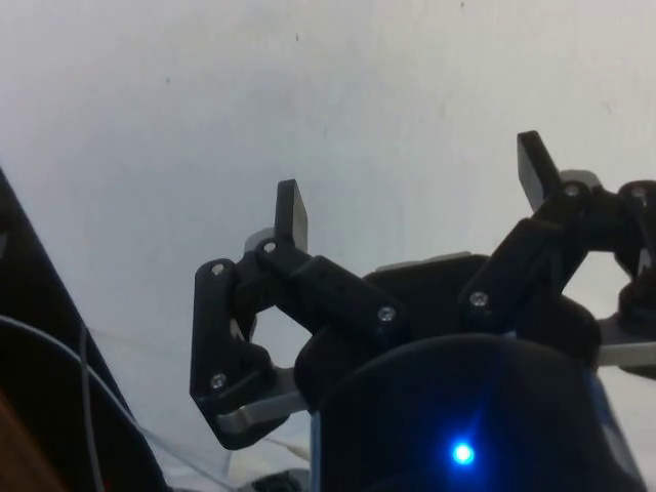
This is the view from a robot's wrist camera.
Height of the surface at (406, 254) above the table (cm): 0
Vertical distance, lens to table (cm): 48
